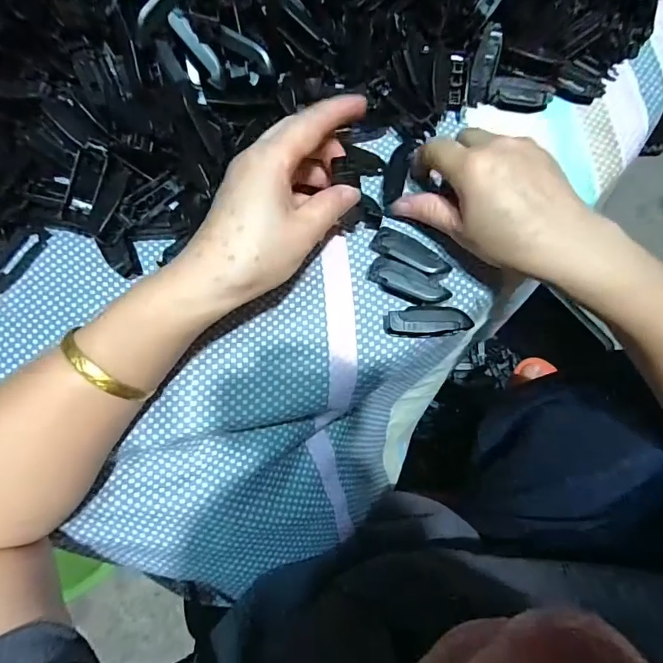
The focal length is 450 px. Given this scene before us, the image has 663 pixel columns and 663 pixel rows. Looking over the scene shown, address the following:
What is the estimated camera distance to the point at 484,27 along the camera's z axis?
0.309 m

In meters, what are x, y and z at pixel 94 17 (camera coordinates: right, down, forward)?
(-0.141, -0.187, 0.271)

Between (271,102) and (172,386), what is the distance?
0.199 m

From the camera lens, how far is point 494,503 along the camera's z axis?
1.416 ft

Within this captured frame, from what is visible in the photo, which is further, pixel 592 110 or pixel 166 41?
pixel 592 110

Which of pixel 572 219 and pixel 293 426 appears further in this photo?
pixel 293 426

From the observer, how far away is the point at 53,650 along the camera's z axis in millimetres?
210

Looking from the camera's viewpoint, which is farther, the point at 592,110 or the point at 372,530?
the point at 372,530

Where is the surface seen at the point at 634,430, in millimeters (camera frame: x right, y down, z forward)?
(232, 76, 332)

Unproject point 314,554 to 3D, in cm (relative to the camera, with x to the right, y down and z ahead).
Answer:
(-1.3, 17.8, 35.9)

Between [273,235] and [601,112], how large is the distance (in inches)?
11.33

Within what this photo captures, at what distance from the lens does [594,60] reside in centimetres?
32.1

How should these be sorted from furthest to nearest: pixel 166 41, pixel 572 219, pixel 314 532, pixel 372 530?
pixel 372 530
pixel 314 532
pixel 166 41
pixel 572 219

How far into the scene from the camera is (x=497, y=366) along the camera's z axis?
1052mm

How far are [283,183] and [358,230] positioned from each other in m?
0.096

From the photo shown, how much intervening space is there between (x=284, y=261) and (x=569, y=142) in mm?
256

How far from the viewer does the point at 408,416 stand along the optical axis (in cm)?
48.6

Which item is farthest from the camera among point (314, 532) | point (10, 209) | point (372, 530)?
point (372, 530)

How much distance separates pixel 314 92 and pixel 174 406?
0.227 m

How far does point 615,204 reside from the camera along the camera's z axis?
4.212ft

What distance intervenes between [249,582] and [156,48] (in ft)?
1.200

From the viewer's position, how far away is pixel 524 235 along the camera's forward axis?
0.796ft

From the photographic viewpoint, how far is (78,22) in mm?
271
